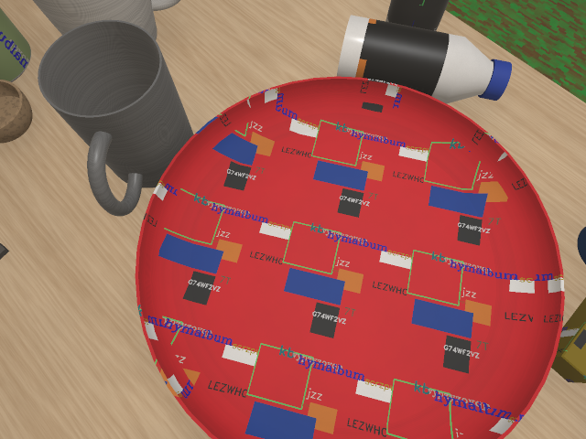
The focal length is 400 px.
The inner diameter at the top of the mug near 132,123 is 71 mm.
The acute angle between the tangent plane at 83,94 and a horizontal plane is 89°.
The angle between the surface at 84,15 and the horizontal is 86°.
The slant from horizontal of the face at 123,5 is 85°.
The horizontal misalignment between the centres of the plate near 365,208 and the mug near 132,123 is 179 mm.
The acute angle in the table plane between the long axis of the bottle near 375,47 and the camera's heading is 76°.
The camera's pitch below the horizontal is 69°.
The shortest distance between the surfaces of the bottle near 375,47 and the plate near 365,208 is 6 mm.
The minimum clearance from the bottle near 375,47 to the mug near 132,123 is 124 mm.
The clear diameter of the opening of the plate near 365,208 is 272 mm.
